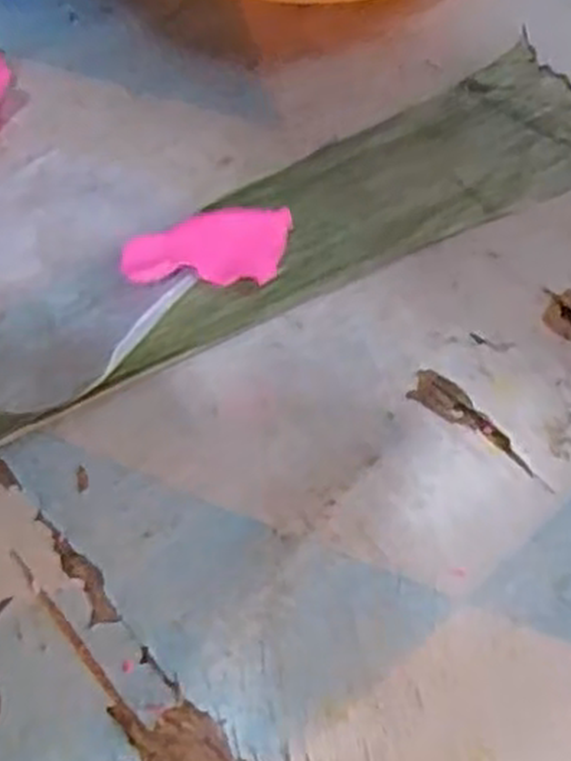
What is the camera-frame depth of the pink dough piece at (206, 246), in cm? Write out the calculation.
Edge pixels: (123, 246), (286, 246)
Physical size across the view: about 7.6 cm
Size in pixels = 286 - 123 = 163 px
Focal length: about 930 px
Depth = focal length * physical size / size in pixels = 930 * 7.6 / 163 = 43.4 cm
